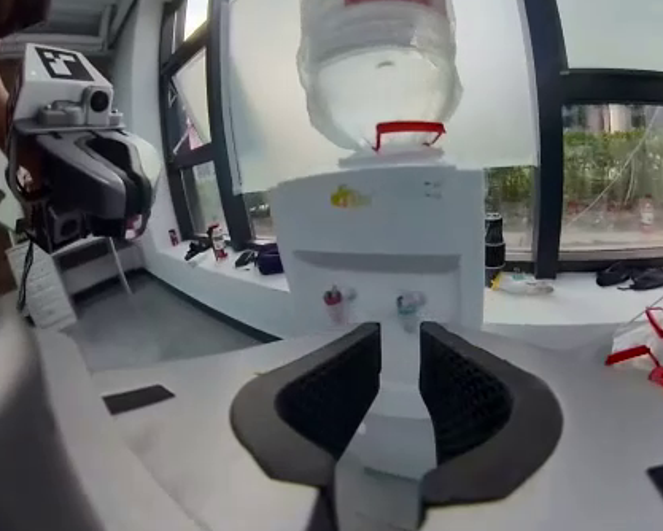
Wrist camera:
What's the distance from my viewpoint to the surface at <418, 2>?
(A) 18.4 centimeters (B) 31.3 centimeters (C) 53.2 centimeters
A
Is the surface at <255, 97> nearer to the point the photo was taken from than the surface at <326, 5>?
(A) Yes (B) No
B
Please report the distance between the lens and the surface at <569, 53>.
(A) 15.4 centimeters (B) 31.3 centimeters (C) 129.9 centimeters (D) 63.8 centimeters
B
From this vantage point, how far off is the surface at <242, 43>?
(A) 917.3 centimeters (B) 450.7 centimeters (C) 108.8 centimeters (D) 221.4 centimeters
C
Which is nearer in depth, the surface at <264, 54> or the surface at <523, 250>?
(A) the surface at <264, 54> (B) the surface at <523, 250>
B
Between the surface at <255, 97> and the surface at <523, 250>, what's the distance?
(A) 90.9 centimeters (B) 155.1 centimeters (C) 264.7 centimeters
B
